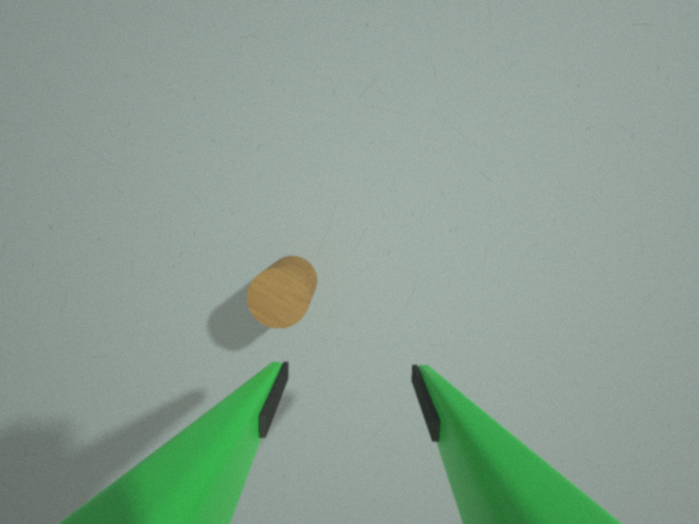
need distance the cylinder at (282, 292) to point (441, 258)
(Unit: cm) Tell me briefly. About 10.0 cm apart.
I'd like to know the distance between point (56, 205) and point (220, 5). (Unit: cm) Answer in a sentence. The distance is about 15.1 cm.
Estimate the distance between the camera and the cylinder at (282, 292). (Unit: cm) Answer in a sentence. The cylinder at (282, 292) sits about 15.9 cm away.
Tell me the distance from the viewpoint to point (437, 39). (Unit: cm) Tell me briefly. Looks like 18.1 cm.
How far back from the lens is point (16, 449) in cm? Tell me briefly. Estimated at 22.0 cm.
I need to know: is point (56, 205) over 30 cm from the camera? No.
